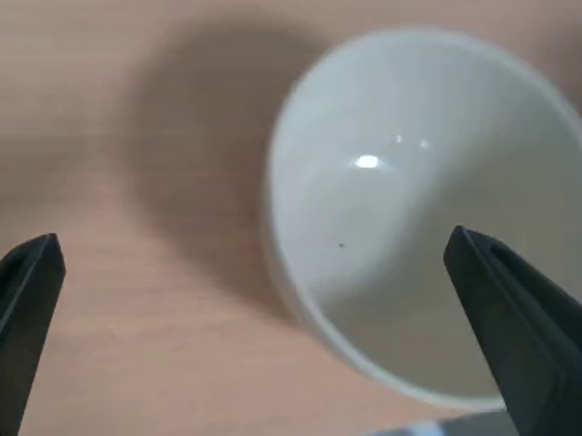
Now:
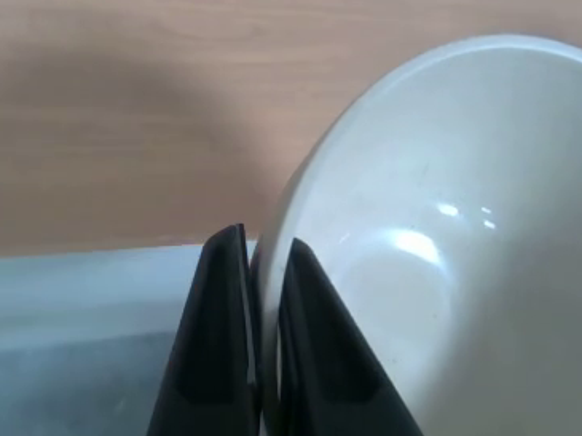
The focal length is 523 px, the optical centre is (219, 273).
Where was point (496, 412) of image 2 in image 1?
out of view
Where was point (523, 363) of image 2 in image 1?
out of view
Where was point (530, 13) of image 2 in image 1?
out of view
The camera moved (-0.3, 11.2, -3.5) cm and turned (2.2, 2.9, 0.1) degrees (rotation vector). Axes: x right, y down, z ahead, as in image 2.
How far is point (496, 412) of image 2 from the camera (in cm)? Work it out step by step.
In image 1: out of view, so can't triangulate
Depth ≈ 17.8 cm
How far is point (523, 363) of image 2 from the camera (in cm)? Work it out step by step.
In image 1: out of view, so can't triangulate
Depth ≈ 17.9 cm
